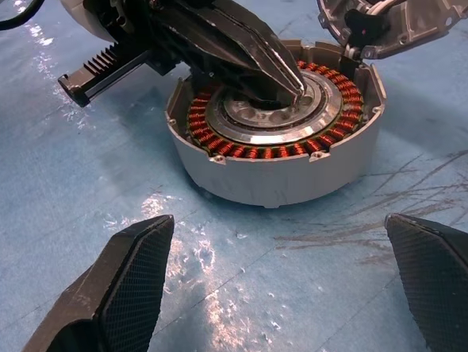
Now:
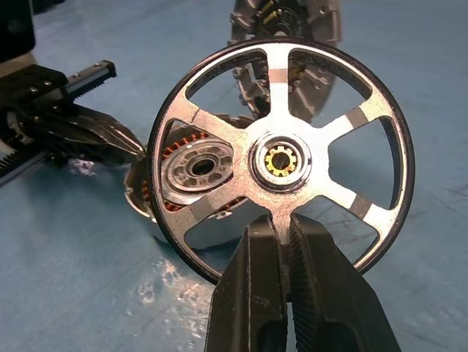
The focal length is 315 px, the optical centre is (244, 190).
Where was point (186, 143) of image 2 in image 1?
hidden
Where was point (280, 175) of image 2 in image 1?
out of view
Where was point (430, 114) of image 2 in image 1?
out of view
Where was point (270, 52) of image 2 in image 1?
out of view
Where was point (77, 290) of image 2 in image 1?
[92, 255]
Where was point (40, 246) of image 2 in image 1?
[43, 196]
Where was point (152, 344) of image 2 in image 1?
[203, 338]
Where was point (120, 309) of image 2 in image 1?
hidden
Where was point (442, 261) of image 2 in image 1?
out of view
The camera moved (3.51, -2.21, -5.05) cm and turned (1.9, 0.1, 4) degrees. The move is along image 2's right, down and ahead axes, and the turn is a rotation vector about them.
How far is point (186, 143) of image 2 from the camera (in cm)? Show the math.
In image 1: hidden, so can't triangulate
Depth ≈ 20.9 cm
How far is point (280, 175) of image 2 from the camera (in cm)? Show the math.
In image 1: out of view, so can't triangulate
Depth ≈ 10.2 cm
